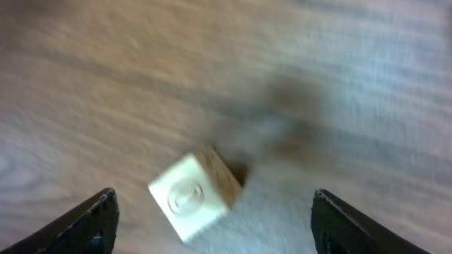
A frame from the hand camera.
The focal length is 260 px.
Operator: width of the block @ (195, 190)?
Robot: 41 millimetres
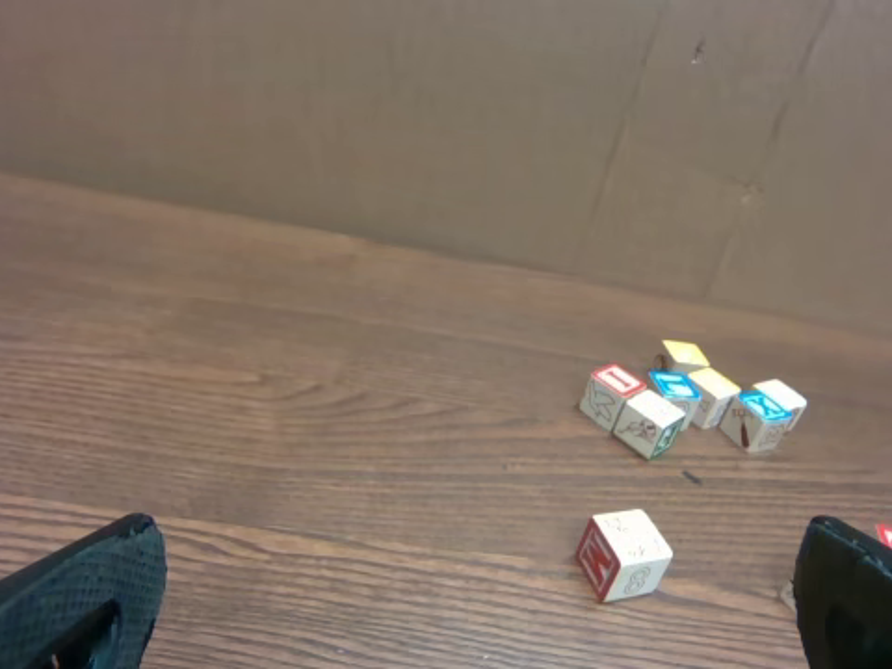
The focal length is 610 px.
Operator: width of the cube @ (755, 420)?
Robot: 42 millimetres
